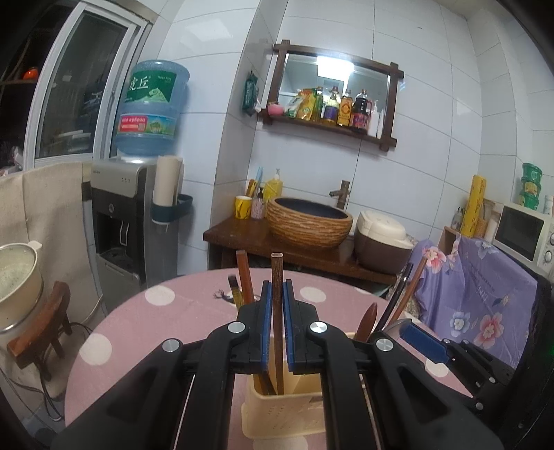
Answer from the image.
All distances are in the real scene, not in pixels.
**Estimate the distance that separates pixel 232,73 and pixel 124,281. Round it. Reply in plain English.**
~96 cm

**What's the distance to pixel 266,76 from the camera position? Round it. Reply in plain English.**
The camera is 100 cm from pixel 266,76.

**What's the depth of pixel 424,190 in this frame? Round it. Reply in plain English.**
Roughly 103 cm.

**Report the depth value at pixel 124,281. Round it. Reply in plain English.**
Looks like 69 cm.

